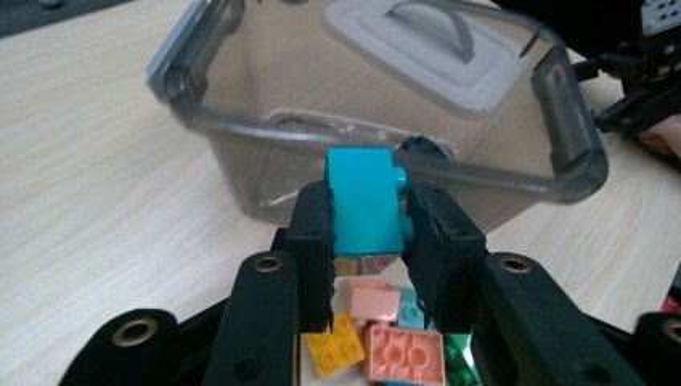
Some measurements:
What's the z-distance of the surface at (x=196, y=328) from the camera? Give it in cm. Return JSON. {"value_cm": 6.6}
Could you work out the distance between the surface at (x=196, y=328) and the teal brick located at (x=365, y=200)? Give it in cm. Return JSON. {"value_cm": 5.9}
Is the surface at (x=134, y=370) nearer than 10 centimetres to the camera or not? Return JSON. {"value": true}
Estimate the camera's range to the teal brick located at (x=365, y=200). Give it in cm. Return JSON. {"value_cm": 10.7}
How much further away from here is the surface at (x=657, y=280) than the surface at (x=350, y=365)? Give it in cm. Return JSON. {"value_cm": 6.9}
